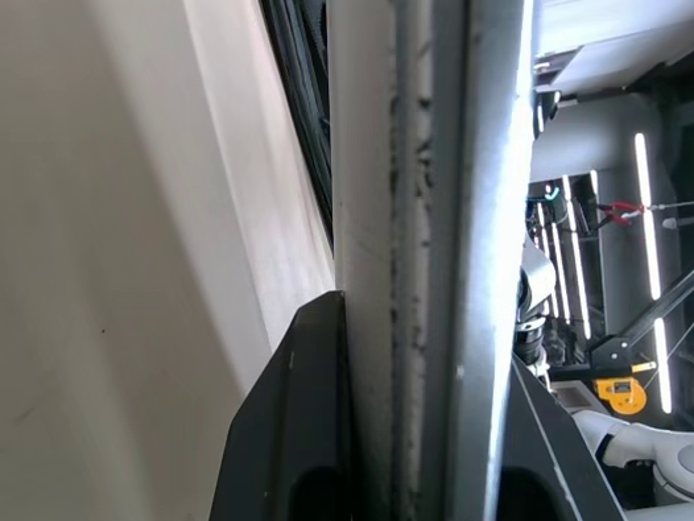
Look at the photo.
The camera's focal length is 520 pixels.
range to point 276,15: 33.4 centimeters
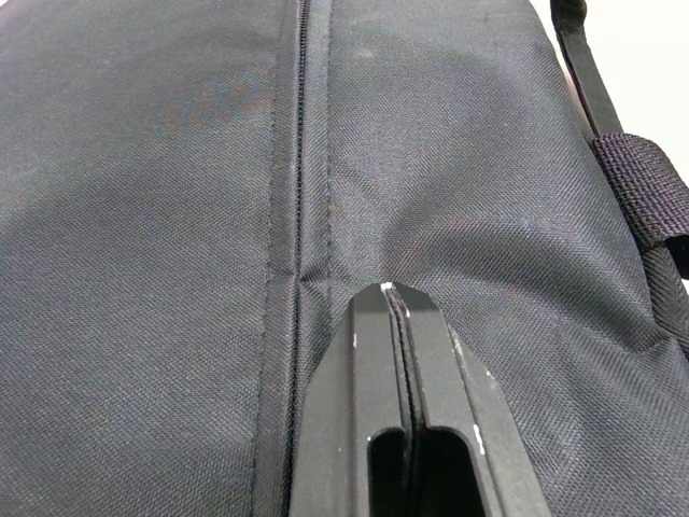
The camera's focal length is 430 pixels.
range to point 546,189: 10.8 centimeters
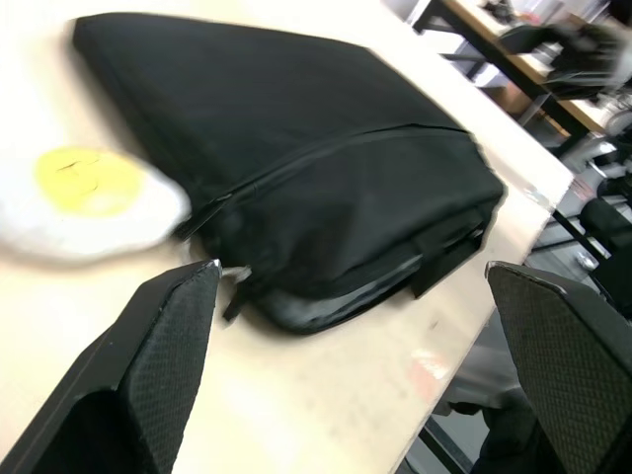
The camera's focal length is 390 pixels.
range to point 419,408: 22.4 centimeters
